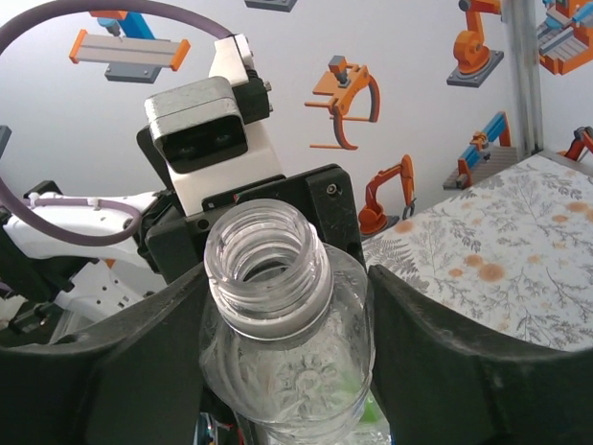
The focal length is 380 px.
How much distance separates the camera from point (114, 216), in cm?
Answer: approximately 35.2 cm
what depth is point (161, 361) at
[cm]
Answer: approximately 8.8 cm
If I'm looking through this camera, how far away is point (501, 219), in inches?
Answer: approximately 27.7 in
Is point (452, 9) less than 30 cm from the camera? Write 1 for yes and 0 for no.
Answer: 0
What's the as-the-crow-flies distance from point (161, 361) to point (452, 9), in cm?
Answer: approximately 80.9 cm
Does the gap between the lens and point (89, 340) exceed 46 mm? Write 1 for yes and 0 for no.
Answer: 1
